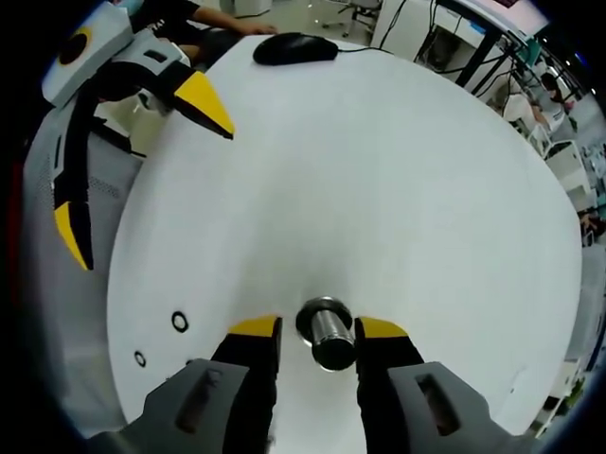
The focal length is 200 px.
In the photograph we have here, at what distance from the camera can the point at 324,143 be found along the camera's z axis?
16.5 cm

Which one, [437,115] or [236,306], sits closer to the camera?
[236,306]

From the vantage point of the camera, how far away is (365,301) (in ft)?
0.459

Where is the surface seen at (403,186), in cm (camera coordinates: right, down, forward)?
(8.1, -3.9, 15.9)

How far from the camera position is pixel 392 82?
0.623ft

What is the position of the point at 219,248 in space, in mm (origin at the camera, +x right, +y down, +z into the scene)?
(-71, 13, 145)

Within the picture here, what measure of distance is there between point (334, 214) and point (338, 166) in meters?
0.042

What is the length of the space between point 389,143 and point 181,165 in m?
0.202

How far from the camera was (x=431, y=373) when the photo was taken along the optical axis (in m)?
0.047

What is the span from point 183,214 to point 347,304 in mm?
155

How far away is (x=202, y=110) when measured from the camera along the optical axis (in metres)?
0.088

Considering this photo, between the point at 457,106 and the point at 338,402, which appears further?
the point at 457,106

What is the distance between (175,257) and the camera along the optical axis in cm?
14.2

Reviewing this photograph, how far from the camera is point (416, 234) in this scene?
151 millimetres

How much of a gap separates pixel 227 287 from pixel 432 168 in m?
0.211

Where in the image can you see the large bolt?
(324, 333)

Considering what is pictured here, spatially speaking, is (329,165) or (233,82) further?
(233,82)

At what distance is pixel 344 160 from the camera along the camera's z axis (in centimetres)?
16.2
